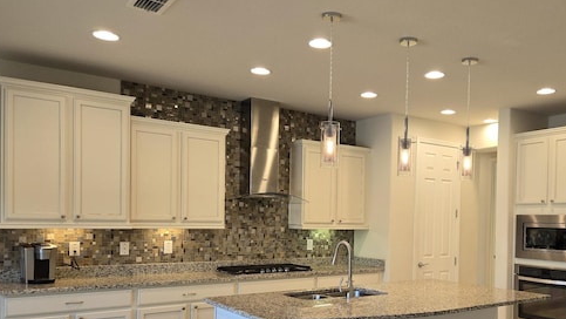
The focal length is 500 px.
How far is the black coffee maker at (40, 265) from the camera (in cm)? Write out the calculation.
Opposite edges: (38, 242), (38, 284)
True size ≈ 32.4 cm
Apparent size = 284 - 242 = 42 px
Depth = focal length × true size / apparent size = 500 × 32.4 / 42 = 385.7 cm
